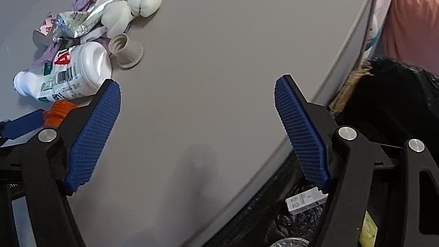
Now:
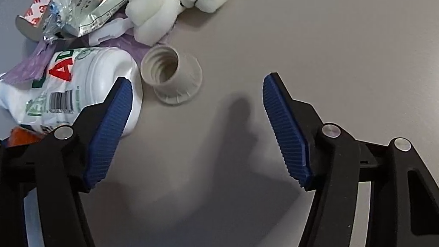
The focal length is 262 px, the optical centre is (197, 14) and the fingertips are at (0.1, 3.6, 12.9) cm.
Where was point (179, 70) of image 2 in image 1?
[127, 45]
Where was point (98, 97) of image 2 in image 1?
[86, 69]
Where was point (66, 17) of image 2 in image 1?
[68, 24]
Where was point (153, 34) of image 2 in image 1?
[116, 32]
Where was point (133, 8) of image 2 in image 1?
[105, 18]
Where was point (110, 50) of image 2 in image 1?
[92, 42]
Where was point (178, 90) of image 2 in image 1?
[129, 58]
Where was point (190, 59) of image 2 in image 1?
[137, 43]
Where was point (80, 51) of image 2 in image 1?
[73, 47]
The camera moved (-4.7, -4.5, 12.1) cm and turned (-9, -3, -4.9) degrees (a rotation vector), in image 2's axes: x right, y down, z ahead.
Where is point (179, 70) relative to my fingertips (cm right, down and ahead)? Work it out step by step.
In image 1: (127, 45)
Lens distortion: small
With the camera's turn undone = (127, 45) rotated by (9, 3, 4.9) degrees = (141, -2)
Shift in y = -2 - 70 = -72 px
Pixels from centre = -2 - 14 = -16 px
Depth = (focal length * move down - pixels from centre * move ahead) / shift = (262 * (-4.5) - (-16) * 12.1) / (-72) = (-1179 - (-193.6)) / (-72) = -985.4 / (-72) = 13.7 cm
Right of the camera = (x - centre x) * depth / focal length = (179 - 197) * 13.7 / 262 = -0.9 cm
Down from the camera = (y - centre y) * depth / focal length = (70 - 14) * 13.7 / 262 = 2.9 cm
From the fingertips = (right, down, depth) - fingertips = (-0.9, 2.9, 13.7) - (0.1, 3.6, 12.9) = (-1.0, -0.7, 0.8) cm
Between the fingers? maybe
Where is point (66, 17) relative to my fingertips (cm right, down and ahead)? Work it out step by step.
In image 1: (68, 24)
Lens distortion: noticeable, but triangulation still works here
With the camera's turn undone = (68, 24) rotated by (9, 3, 4.9) degrees = (85, -27)
Shift in y = -27 - 17 = -44 px
Pixels from centre = -27 - 14 = -41 px
Depth = (focal length * move down - pixels from centre * move ahead) / shift = (262 * (-4.5) - (-41) * 12.1) / (-44) = (-1179 - (-496.1)) / (-44) = -682.9 / (-44) = 15.5 cm
Right of the camera ~ -8.5 cm
Down from the camera ~ 0.2 cm
From the fingertips = (right, down, depth) - fingertips = (-8.5, 0.2, 15.5) - (0.1, 3.6, 12.9) = (-8.6, -3.4, 2.6) cm
Between the fingers? no
